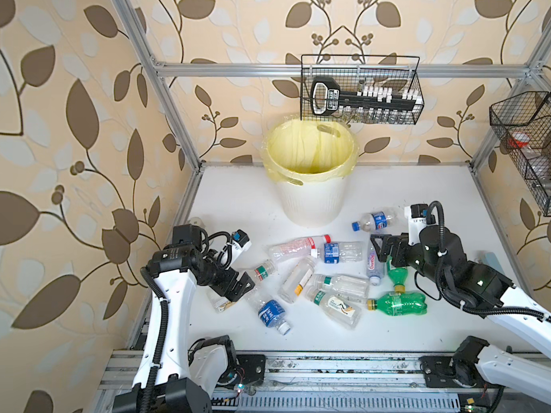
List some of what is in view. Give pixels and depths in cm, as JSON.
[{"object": "clear bottle blue cap", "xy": [381, 219], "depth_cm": 99.2}, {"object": "white ribbed trash bin", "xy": [319, 203], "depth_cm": 92.4}, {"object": "black white tool in basket", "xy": [328, 98], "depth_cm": 85.4}, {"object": "red cap item in basket", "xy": [520, 139], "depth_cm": 81.7}, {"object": "clear bottle green neck band", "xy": [352, 289], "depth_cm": 87.7}]
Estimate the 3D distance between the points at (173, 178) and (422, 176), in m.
0.97
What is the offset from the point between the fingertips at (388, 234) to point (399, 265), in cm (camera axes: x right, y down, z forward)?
0.1, 5.6, -9.5
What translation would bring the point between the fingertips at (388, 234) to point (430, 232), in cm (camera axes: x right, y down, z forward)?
3.6, -2.9, -18.6
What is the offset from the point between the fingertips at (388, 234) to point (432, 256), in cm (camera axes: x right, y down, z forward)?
3.1, 1.1, -21.0
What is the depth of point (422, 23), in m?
0.84
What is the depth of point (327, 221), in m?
1.04
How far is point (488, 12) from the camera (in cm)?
81.5
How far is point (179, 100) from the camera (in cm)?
103.6
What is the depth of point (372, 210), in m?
1.07
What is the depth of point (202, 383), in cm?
50.4
